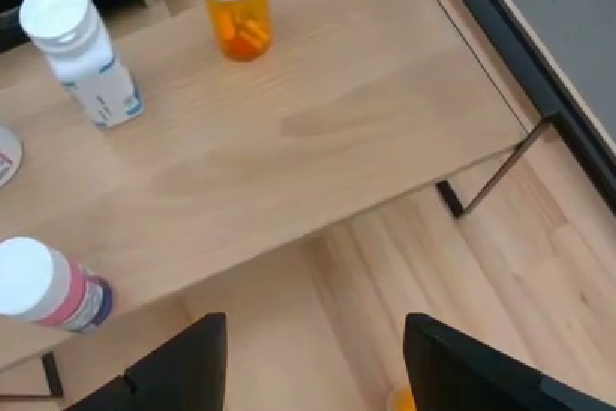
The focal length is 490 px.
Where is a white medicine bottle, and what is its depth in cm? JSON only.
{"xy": [60, 20], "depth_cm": 26.2}
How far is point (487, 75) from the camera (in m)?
0.329
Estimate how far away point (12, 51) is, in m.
0.538
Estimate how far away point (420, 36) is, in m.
0.342
